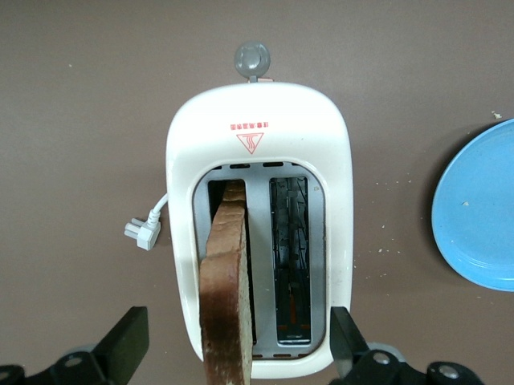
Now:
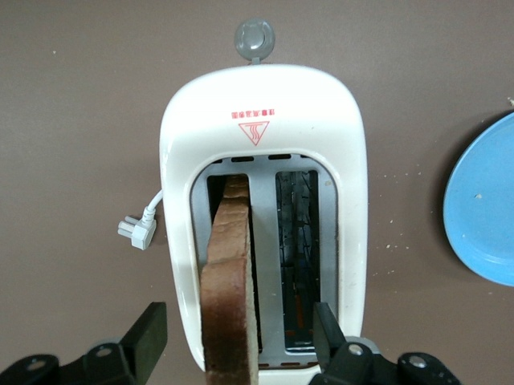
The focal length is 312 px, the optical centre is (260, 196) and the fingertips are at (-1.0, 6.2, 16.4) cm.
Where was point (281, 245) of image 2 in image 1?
[277, 247]
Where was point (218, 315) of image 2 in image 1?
[214, 300]
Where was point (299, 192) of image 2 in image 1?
[294, 197]
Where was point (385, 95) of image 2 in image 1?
[376, 108]
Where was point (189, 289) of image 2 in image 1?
[190, 283]
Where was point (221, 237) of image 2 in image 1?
[219, 234]
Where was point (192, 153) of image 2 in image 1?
[195, 160]
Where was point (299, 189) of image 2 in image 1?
[294, 195]
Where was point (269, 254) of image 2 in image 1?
[263, 253]
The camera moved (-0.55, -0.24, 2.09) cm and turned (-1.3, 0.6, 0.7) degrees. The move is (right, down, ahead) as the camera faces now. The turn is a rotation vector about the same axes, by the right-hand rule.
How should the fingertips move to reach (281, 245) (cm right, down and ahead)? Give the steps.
Same point in image 1: (277, 247)
Lens distortion: small
Corrected for the turn = (277, 247) rotated by (1.3, -0.6, -0.7) degrees = (274, 240)
Parallax in x = 274 − 281 = -7 px, too small to triangulate
Estimated depth ≈ 20.3 cm
Right of the camera = (x − centre x) × depth / focal length = (281 − 260) × 20.3 / 312 = 1.4 cm
Down from the camera = (y − centre y) × depth / focal length = (245 − 196) × 20.3 / 312 = 3.2 cm
Offset = (right, down, depth) − fingertips = (1.4, 3.2, 20.3) − (-1.0, 6.2, 16.4) = (2.4, -3.0, 3.9) cm
Between the fingers? no
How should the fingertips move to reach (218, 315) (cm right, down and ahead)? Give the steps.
Same point in image 1: (214, 300)
Lens distortion: small
Corrected for the turn = (214, 300) rotated by (1.3, -0.6, -0.7) degrees = (212, 293)
Parallax in y = 293 − 315 = -22 px
Pixels from centre = 293 − 196 = 97 px
Depth = (focal length × move down − pixels from centre × move ahead) / parallax = (312 × (-0.24) − 97 × 2.09) / (-22) = (-74.88 − 202.73) / (-22) = -277.61 / (-22) = 12.6 cm
Right of the camera = (x − centre x) × depth / focal length = (218 − 260) × 12.6 / 312 = -1.7 cm
Down from the camera = (y − centre y) × depth / focal length = (315 − 196) × 12.6 / 312 = 4.8 cm
Offset = (right, down, depth) − fingertips = (-1.7, 4.8, 12.6) − (-1.0, 6.2, 16.4) = (-0.7, -1.4, -3.8) cm
Between the fingers? maybe
